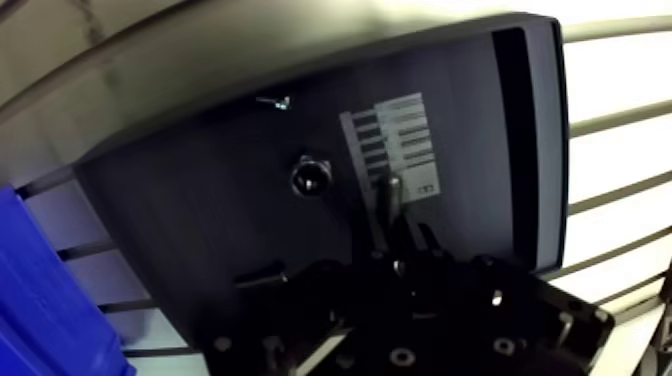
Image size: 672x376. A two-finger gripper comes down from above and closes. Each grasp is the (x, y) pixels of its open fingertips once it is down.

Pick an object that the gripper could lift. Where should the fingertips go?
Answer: [[266, 165], [358, 175]]

